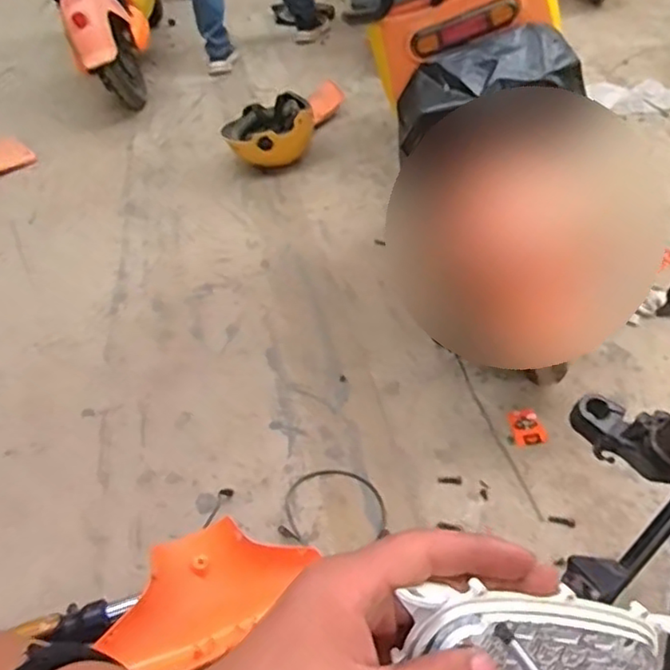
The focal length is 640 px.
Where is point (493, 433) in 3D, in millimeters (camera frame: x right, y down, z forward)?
(270, 167, 1080)

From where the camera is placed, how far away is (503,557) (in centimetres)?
25.7

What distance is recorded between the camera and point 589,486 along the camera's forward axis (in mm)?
977

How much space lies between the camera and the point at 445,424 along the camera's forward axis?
1114 mm

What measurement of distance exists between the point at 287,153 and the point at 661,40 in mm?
1629

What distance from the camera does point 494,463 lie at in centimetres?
103.3

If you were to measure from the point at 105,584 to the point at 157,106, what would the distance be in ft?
6.28

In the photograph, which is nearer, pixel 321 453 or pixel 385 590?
pixel 385 590

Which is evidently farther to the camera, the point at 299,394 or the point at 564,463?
the point at 299,394

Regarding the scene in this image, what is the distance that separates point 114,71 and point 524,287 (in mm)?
1596

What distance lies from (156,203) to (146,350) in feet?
2.14

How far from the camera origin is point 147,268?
1.54 metres

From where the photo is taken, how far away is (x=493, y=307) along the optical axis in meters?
1.33

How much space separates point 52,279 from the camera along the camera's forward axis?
1.54m

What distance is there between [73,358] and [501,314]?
88.2 centimetres

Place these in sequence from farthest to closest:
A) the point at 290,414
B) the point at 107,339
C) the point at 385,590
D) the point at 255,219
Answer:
the point at 255,219
the point at 107,339
the point at 290,414
the point at 385,590

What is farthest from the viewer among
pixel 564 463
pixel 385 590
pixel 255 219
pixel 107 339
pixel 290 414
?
pixel 255 219

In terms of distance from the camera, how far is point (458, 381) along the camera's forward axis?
1.17m

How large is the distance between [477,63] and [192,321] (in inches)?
30.33

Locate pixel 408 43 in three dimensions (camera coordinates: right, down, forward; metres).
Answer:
(0.107, -0.425, 0.944)

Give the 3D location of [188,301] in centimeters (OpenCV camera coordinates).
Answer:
(-32.6, -7.5, 142.2)

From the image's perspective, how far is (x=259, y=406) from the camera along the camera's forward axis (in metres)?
1.15

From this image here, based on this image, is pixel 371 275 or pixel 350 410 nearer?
pixel 350 410
